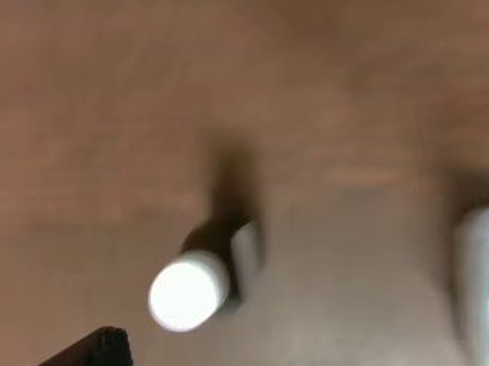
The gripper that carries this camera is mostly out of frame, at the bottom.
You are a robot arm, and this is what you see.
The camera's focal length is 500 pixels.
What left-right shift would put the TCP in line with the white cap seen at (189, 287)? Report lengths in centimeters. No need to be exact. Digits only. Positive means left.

+6

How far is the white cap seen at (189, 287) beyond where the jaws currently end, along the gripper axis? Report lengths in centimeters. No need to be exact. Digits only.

11

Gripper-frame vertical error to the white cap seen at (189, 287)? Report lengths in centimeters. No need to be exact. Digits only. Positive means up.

-7

